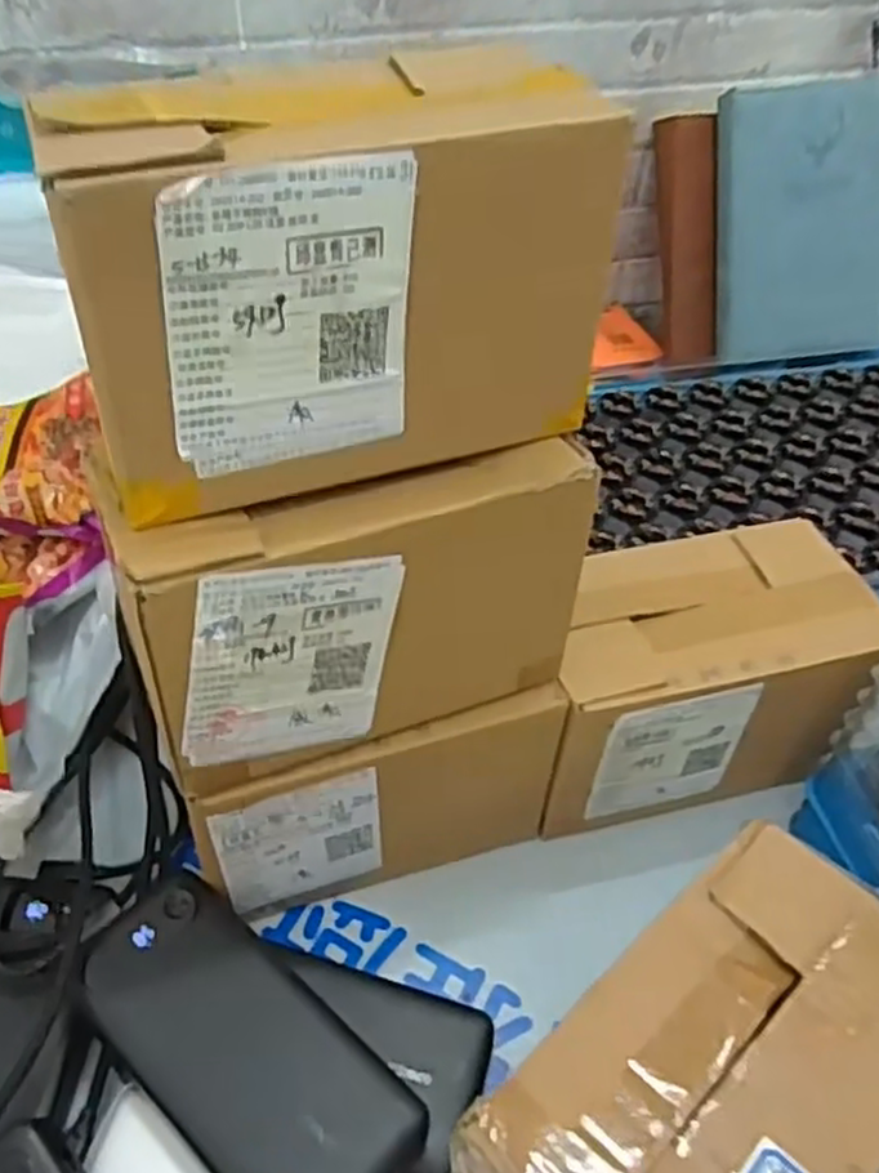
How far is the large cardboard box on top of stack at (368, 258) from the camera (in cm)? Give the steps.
Endpoints: (34, 156), (629, 156)
Actual size ≈ 21.2 cm
Size in the image = 629 - 34 = 595 px
Focal length ≈ 920 px
Depth = focal length · actual size / size in the image = 920 · 21.2 / 595 = 32.8 cm
